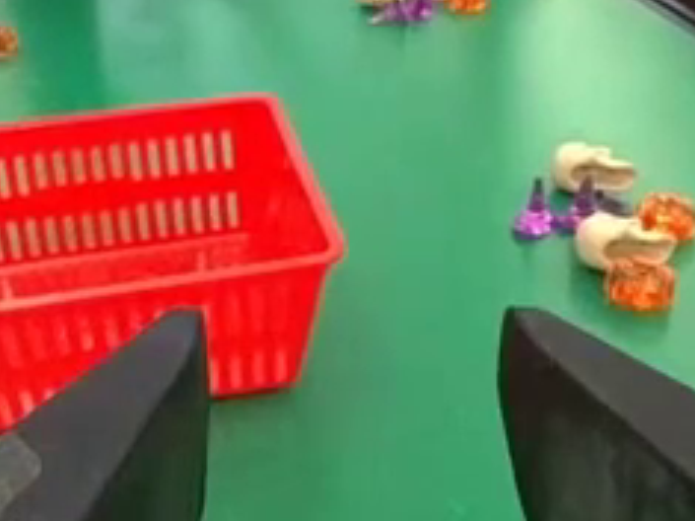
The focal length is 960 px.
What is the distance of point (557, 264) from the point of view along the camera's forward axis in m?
0.37

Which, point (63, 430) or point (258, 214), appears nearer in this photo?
point (63, 430)

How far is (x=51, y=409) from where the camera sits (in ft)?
0.26

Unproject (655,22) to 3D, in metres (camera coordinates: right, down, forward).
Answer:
(0.177, -0.139, 0.563)

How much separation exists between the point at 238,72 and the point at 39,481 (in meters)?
0.46

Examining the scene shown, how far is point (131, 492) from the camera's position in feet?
0.24

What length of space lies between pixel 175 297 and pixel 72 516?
0.22m

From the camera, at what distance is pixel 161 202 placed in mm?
381

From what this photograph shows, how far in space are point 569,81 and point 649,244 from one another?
17.0 centimetres

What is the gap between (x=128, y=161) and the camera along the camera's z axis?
1.211 ft

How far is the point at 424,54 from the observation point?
1.731 feet

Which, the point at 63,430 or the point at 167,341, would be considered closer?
the point at 63,430

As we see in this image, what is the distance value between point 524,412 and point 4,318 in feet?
0.67

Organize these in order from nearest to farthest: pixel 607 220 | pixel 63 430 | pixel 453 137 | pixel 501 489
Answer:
pixel 63 430
pixel 501 489
pixel 607 220
pixel 453 137

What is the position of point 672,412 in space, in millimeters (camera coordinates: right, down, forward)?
(26, 12, 81)

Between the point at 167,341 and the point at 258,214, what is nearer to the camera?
the point at 167,341

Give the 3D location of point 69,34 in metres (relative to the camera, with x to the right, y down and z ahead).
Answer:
(-0.169, -0.137, 0.561)

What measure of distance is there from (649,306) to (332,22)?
29.5cm

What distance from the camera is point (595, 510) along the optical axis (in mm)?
84

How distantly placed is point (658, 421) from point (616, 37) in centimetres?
50.4

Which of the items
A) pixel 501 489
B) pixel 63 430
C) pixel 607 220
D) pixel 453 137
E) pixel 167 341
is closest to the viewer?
pixel 63 430

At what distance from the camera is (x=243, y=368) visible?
0.30 m

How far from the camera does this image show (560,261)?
0.37m
